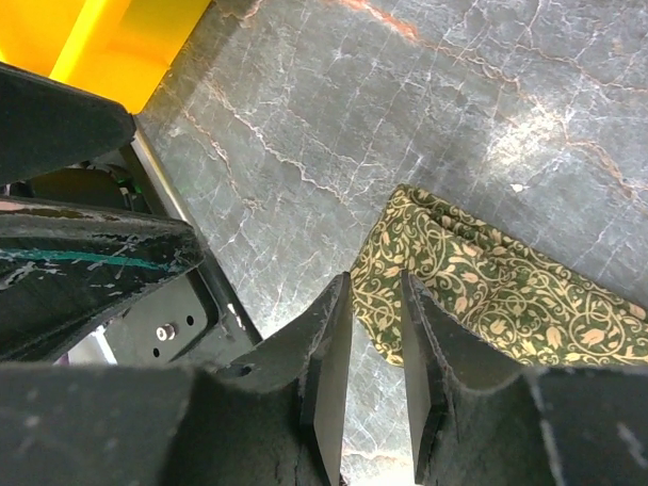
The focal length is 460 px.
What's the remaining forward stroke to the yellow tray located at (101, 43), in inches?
5.1 in.

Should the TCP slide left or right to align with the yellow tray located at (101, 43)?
Left for the yellow tray located at (101, 43).

